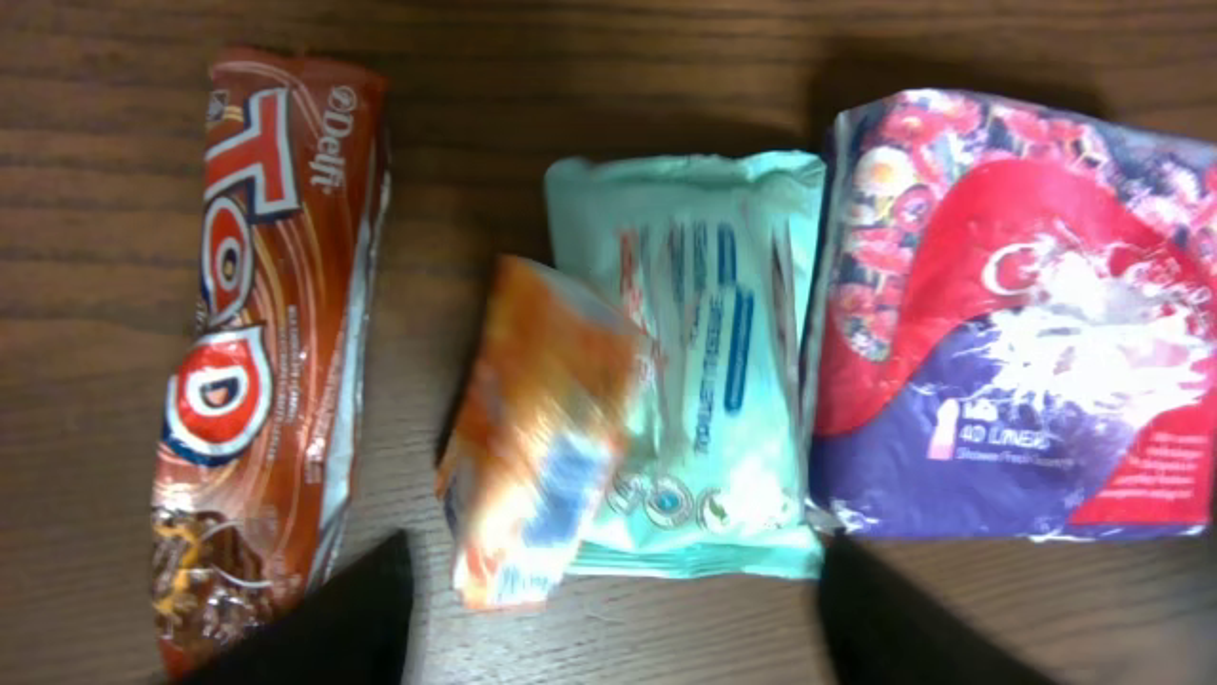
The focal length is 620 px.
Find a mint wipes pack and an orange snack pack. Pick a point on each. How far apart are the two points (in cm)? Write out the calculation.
Mint wipes pack: pixel (681, 231), depth ≈ 15.8 cm
Orange snack pack: pixel (255, 450), depth ≈ 14.5 cm
Offset across the image ≈ 11.5 cm
Depth offset = 15.8 - 14.5 = 1.3 cm
Straight-line distance = √(offset across the image² + depth offset²) = √(11.5² + 1.3²) = 11.6 cm
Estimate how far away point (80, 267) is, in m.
0.158
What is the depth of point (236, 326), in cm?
13.9
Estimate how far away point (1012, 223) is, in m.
0.159
